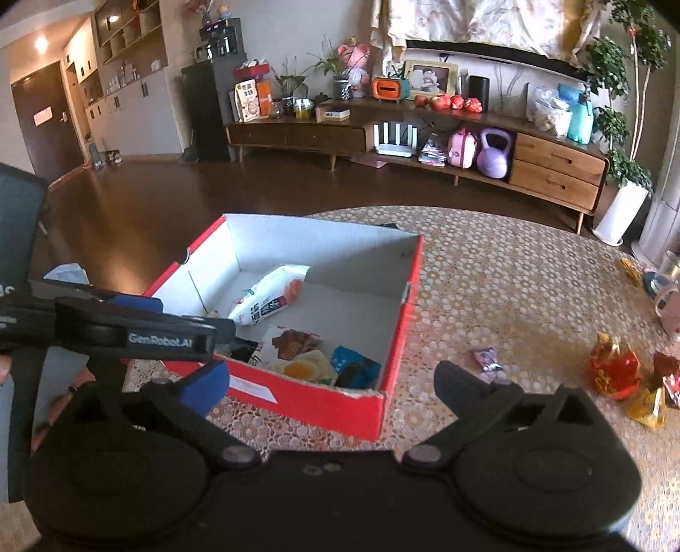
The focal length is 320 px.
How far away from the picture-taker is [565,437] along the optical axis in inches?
2.02

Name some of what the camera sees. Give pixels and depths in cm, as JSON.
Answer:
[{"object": "egg-print packet", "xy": [303, 369], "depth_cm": 29.6}, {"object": "small purple packet", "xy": [486, 359], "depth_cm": 33.4}, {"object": "blue packet", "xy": [352, 365], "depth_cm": 31.7}]

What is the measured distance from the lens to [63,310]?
0.328 feet

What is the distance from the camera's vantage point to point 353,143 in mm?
1767

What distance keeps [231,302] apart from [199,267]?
75 mm

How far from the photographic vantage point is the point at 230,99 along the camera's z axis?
202.1 centimetres

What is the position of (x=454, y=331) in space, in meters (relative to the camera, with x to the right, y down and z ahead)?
(0.155, 0.054, 0.381)

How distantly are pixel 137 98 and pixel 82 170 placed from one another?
7.343 ft

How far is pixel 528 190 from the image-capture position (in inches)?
54.20

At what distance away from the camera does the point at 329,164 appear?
2.094 metres

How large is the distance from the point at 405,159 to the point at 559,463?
1.875m

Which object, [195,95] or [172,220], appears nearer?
[172,220]

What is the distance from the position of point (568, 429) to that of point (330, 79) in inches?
89.44

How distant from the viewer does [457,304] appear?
41.6 cm

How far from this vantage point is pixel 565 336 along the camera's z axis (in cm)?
35.1

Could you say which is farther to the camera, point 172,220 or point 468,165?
point 172,220

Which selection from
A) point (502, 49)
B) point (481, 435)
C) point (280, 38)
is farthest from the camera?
point (280, 38)

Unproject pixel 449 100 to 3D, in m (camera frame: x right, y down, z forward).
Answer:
(0.632, -1.025, 1.416)
